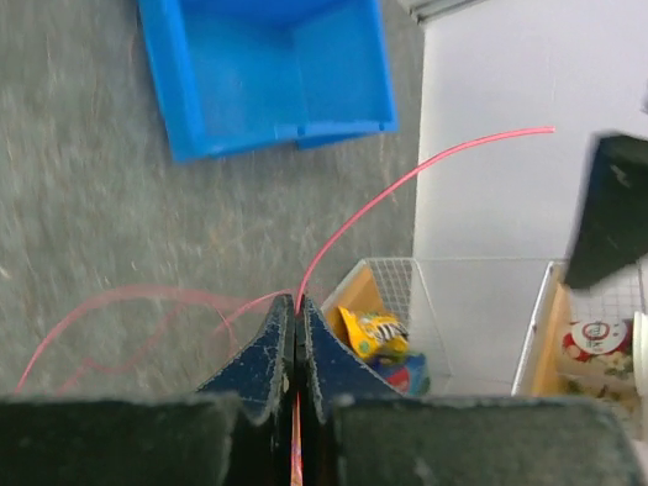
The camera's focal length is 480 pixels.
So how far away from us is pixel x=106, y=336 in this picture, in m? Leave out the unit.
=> 0.367
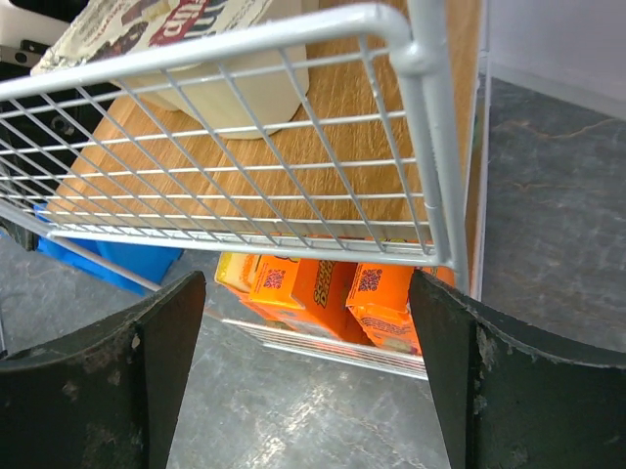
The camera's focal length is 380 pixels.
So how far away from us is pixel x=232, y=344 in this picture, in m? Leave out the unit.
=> 0.405
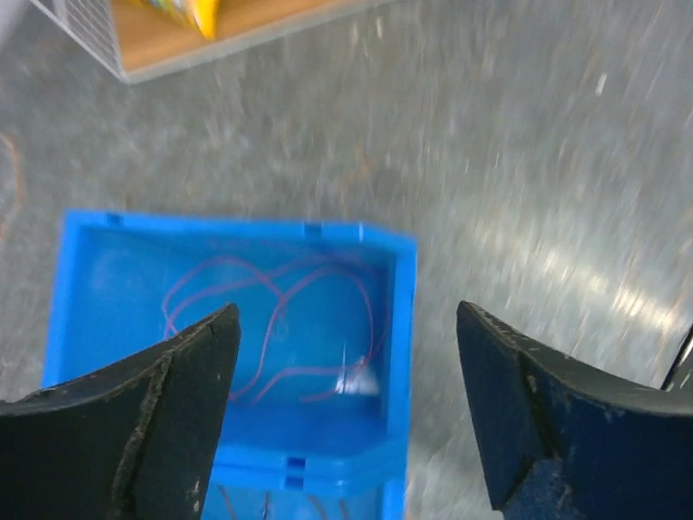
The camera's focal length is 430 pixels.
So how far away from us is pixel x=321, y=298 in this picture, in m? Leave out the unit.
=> 0.366
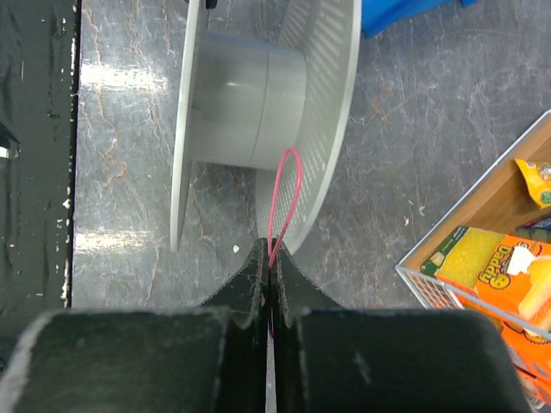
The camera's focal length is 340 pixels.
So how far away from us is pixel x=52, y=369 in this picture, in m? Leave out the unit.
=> 0.030
